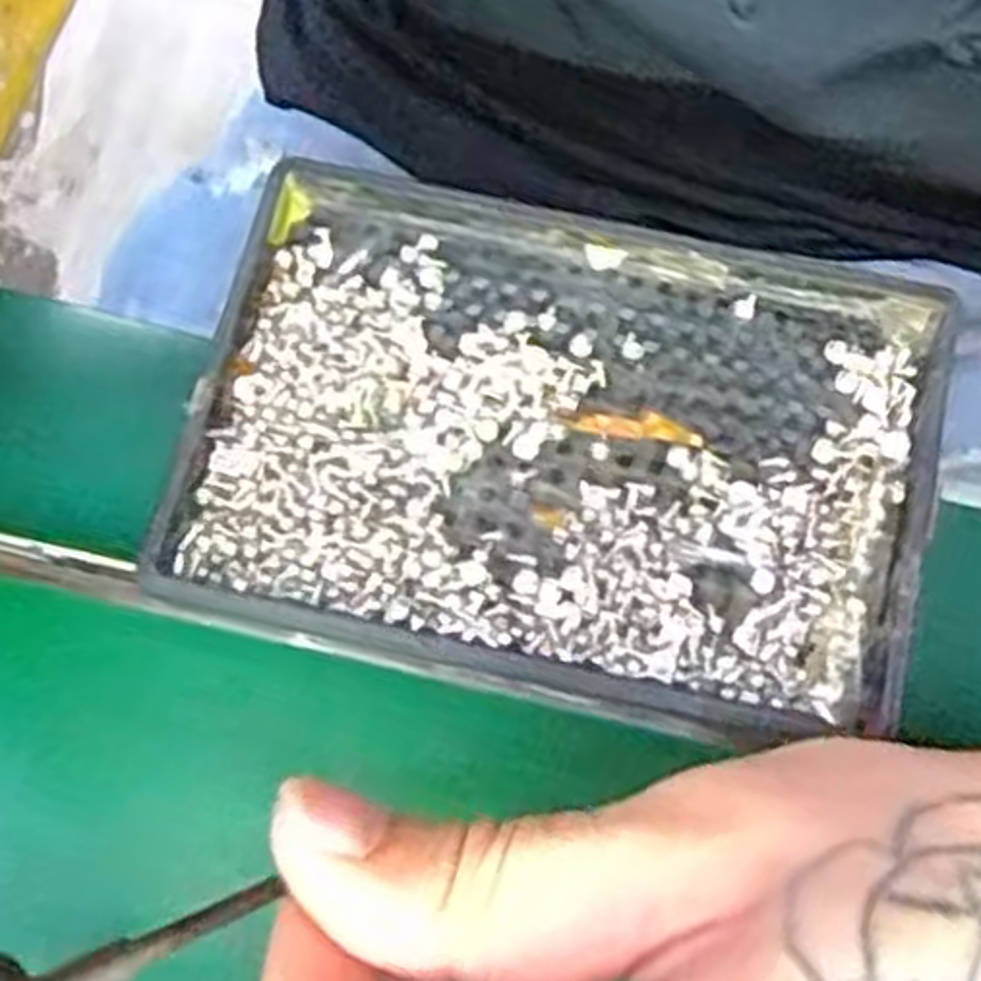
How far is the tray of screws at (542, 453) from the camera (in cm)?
23.0
